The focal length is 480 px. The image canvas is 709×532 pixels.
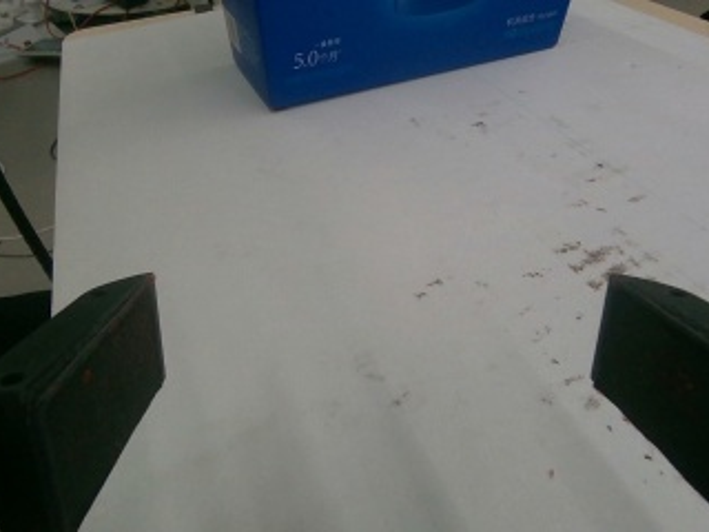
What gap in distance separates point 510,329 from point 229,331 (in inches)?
4.67

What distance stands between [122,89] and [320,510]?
357 millimetres

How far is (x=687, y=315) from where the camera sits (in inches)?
3.05

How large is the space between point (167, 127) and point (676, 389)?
33.4 cm

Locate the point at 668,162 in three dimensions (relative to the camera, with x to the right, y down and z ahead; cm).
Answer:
(17.6, -5.8, 27.8)

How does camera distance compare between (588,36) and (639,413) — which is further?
(588,36)

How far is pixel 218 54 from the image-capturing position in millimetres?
412

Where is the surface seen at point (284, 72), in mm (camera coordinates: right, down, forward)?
(-47, -129, 317)

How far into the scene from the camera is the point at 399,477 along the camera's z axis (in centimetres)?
16.2

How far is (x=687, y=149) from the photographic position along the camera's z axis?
0.287 metres

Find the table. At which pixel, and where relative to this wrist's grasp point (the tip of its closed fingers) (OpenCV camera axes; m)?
(326, 309), offset (-0.016, 0.013, 0.101)

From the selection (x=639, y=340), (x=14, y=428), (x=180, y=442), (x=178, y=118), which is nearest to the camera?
(x=14, y=428)

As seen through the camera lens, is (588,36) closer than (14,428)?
No

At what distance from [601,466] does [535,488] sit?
0.080ft

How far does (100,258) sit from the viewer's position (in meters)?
0.242

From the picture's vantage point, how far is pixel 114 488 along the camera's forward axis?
6.42 inches

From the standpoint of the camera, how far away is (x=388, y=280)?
224 millimetres

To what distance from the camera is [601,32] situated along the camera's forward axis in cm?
40.6
